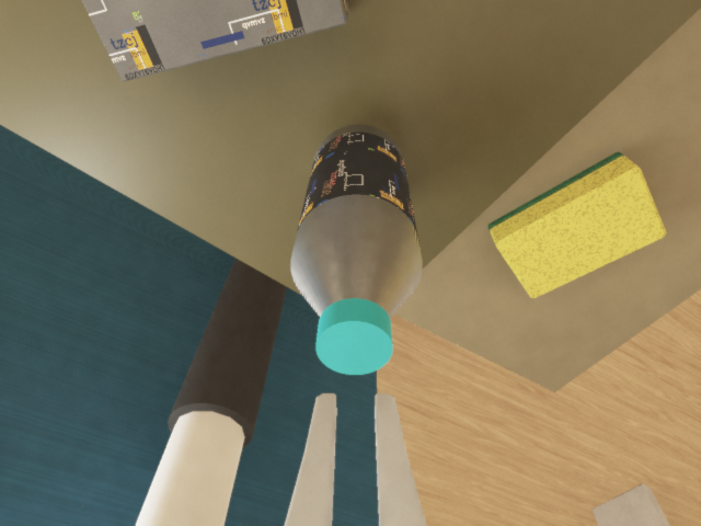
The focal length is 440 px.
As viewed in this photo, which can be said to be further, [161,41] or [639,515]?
[639,515]

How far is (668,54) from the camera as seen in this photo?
26.3 centimetres

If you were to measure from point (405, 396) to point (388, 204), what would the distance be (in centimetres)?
159.6

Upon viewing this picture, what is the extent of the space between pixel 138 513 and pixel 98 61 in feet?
1.480

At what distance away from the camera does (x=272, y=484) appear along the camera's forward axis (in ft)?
1.894

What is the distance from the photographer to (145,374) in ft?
1.940

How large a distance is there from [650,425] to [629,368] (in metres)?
0.393

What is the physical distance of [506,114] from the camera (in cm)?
28.5

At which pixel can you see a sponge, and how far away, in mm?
(578, 226), 301 mm

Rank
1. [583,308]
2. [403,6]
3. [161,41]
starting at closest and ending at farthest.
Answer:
[161,41] < [403,6] < [583,308]

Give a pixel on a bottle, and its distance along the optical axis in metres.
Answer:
(356, 247), 0.187 metres

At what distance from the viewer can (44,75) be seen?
0.278m

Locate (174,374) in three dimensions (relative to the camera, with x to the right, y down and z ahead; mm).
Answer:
(-246, 156, 614)

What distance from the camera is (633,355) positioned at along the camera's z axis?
153.4 centimetres

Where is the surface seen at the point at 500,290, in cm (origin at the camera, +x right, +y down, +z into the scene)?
(12.7, 2.4, 37.2)

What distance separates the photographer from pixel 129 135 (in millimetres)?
299

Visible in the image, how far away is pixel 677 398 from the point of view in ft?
5.451

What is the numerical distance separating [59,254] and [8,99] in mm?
430

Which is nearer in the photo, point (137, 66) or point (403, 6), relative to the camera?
point (137, 66)
